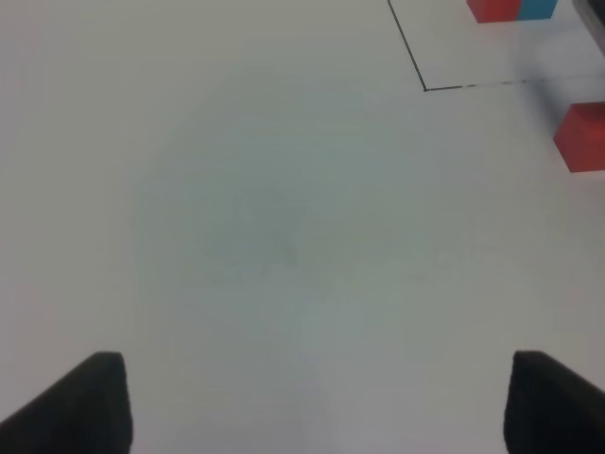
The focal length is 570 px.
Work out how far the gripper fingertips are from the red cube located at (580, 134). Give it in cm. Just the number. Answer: 40.9
